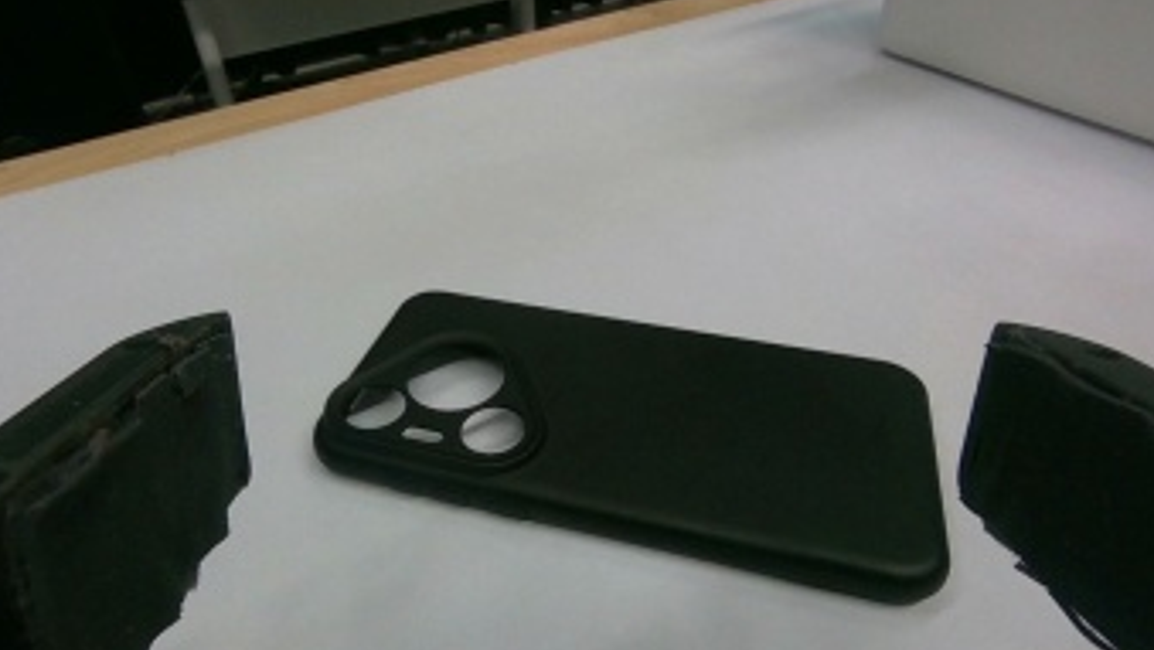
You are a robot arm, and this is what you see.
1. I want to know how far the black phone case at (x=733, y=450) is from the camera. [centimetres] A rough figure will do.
20 cm.
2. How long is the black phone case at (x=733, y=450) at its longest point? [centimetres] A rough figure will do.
Roughly 16 cm at its longest.
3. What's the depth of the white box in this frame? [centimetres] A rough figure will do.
About 33 cm from the camera.
